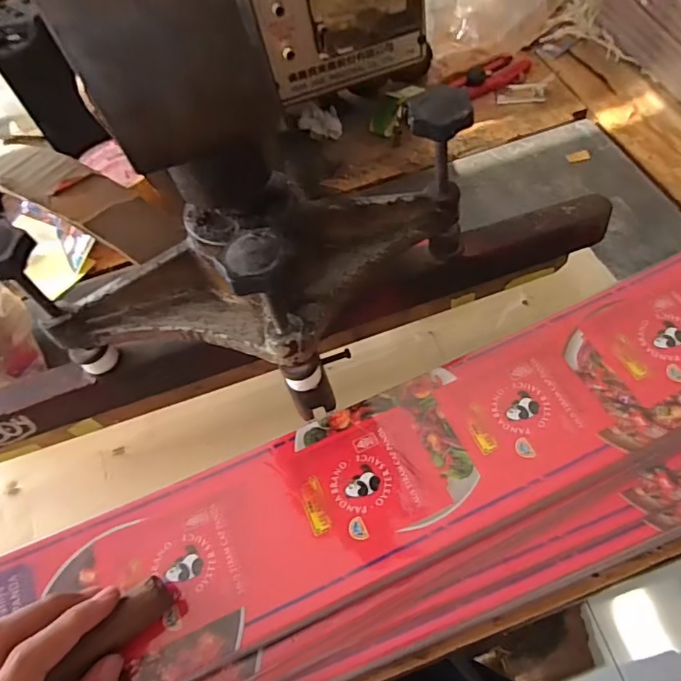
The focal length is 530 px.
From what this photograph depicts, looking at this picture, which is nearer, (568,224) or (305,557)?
(305,557)

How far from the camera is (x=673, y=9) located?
55.5 centimetres

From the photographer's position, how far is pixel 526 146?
57.3 cm

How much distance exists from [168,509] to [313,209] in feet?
0.627

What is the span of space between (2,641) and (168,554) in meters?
0.080

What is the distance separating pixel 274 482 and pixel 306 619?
0.263 feet

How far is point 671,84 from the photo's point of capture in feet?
1.869

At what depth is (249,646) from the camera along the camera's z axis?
0.855 feet

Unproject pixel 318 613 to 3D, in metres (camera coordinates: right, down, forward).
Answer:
(-0.011, 0.148, 0.267)

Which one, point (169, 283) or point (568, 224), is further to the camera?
point (568, 224)

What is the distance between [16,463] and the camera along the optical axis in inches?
17.18

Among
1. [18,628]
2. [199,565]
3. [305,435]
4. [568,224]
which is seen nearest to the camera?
[18,628]

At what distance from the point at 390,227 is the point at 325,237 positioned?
4.2 centimetres

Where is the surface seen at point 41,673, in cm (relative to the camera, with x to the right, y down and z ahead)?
(-13.2, 15.0, 23.2)

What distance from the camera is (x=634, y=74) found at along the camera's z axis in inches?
23.76

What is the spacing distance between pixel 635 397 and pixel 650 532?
3.15 inches

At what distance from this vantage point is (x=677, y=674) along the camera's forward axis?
0.927 m

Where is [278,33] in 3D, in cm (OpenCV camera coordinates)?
(-4.7, -25.2, 51.1)

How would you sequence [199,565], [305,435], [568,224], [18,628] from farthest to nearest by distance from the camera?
[568,224]
[305,435]
[199,565]
[18,628]

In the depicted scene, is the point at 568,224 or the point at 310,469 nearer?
the point at 310,469

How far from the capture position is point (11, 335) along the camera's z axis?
46.6 cm

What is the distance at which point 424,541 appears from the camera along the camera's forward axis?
0.276 metres

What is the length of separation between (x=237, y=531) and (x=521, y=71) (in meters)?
0.607
